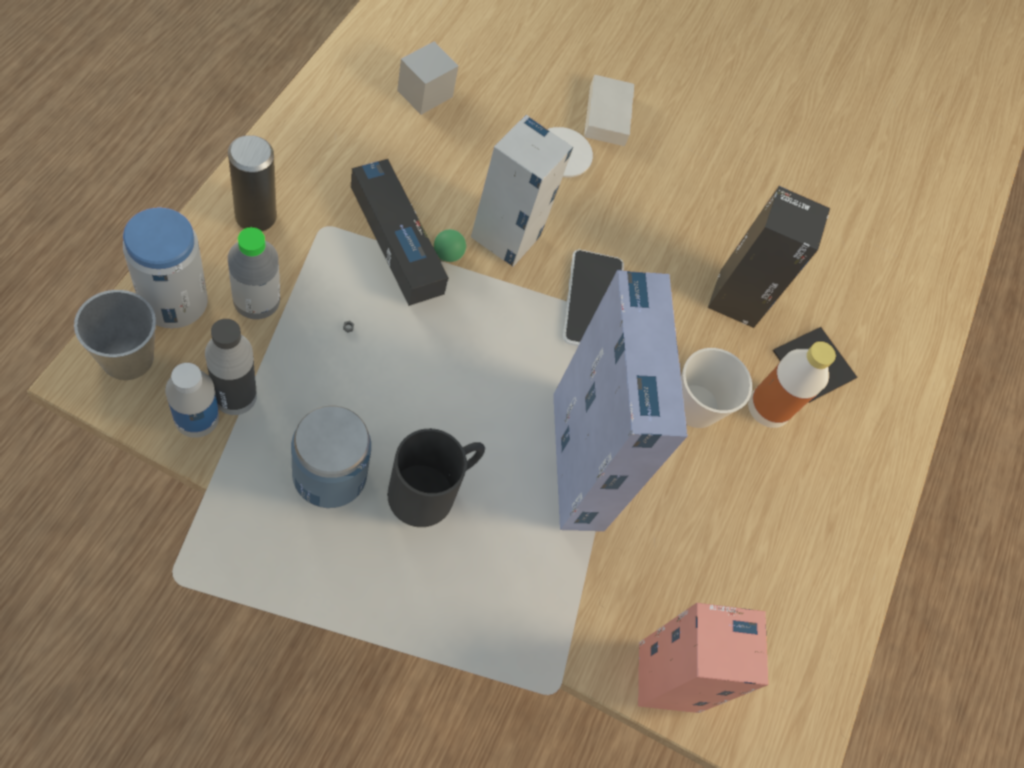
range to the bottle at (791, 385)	1.20 meters
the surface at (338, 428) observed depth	1.07 meters
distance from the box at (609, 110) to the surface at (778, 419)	0.52 meters
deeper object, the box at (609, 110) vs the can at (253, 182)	the box
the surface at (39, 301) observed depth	2.01 meters
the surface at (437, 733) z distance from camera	1.79 meters
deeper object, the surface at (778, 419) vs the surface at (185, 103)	the surface at (185, 103)
